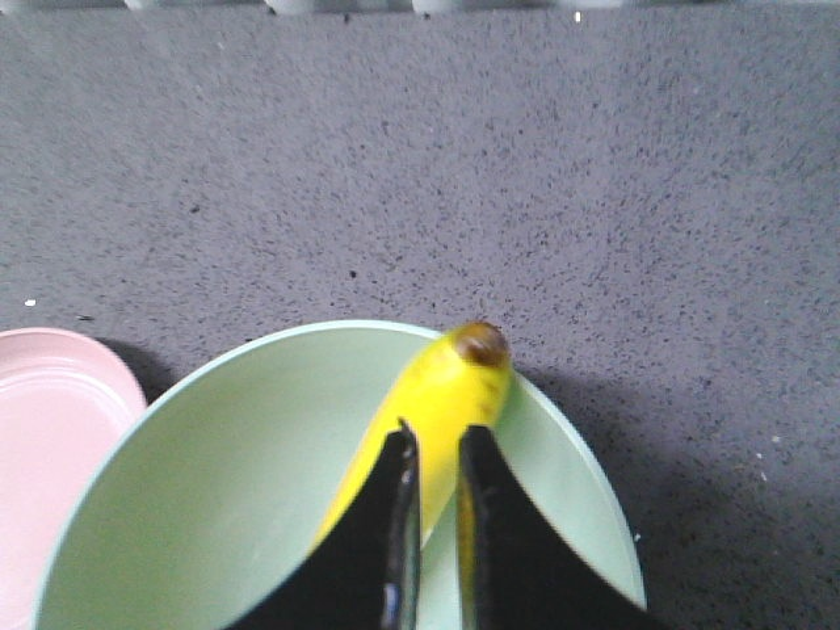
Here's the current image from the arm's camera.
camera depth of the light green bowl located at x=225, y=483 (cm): 27.2
